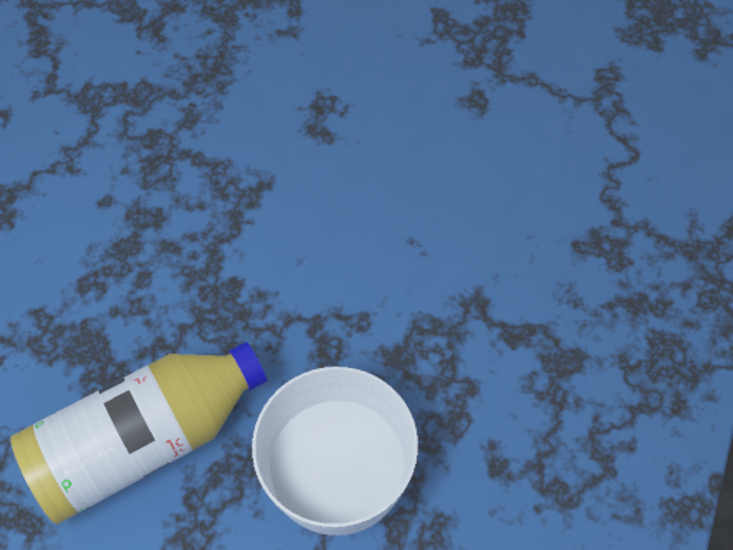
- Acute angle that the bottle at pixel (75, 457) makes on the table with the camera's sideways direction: 31°
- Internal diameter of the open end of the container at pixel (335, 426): 9.8cm
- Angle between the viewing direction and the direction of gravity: 28°
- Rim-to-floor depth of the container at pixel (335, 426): 4.3cm
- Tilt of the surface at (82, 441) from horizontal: 10°
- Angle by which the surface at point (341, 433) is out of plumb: 90°
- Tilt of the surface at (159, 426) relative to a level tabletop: 36°
